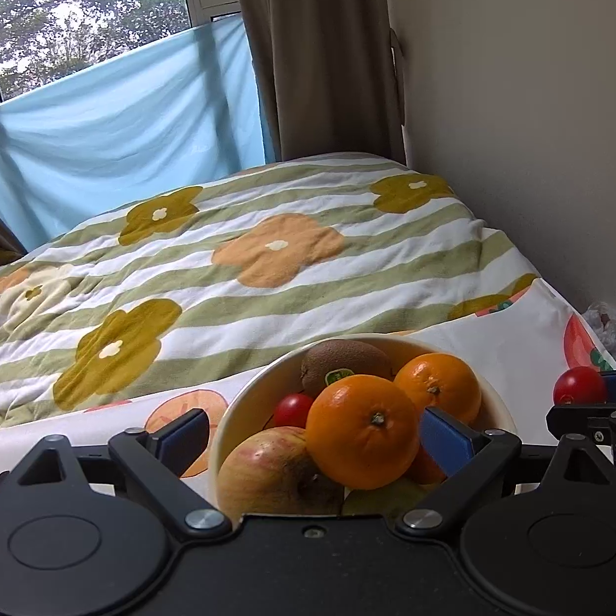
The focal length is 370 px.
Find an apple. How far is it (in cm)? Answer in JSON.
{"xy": [271, 473], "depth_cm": 17.2}
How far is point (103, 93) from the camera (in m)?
1.021
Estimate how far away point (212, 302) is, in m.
0.677
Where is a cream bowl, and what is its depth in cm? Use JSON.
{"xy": [504, 416], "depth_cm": 21.7}
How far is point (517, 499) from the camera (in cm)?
6.2
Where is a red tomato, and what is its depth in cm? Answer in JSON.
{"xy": [578, 386], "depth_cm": 14.7}
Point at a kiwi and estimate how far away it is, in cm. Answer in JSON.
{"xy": [345, 362], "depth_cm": 25.4}
